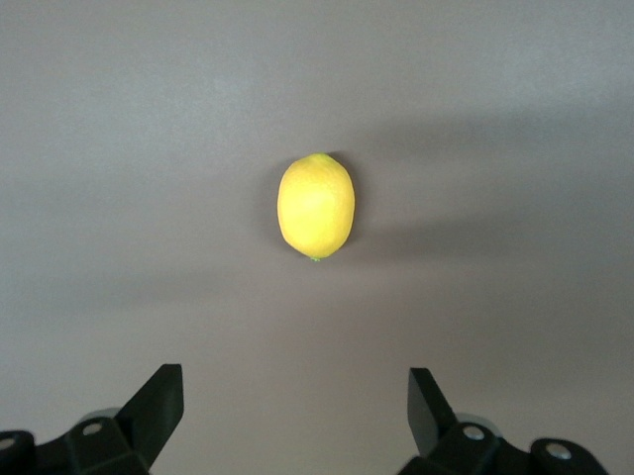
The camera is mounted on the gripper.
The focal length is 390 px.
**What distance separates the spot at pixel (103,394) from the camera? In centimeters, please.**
41.5 cm

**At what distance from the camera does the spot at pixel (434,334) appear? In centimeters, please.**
38.3 cm

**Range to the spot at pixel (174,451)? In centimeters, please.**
43.6 cm

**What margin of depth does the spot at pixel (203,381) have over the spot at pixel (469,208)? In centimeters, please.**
6.2 cm

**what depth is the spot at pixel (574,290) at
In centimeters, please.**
36.5 cm

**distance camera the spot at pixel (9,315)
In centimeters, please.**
39.0 cm

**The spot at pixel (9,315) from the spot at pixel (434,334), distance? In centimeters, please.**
43.3 cm

